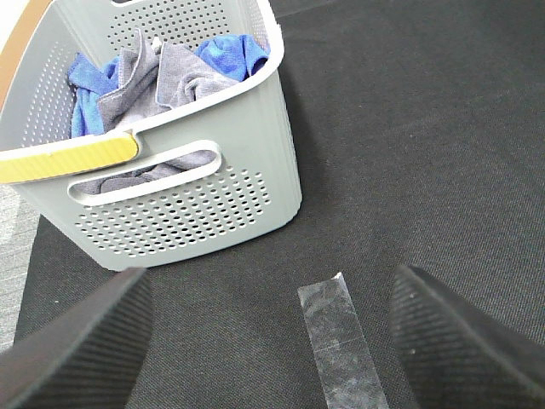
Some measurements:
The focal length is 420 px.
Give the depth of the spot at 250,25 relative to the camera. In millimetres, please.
567 mm
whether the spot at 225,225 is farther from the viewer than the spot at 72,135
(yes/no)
no
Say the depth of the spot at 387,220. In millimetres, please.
421 mm
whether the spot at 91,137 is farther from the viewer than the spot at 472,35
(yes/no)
no
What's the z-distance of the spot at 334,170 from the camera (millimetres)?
475 mm
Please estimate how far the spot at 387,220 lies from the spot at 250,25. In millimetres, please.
324 mm
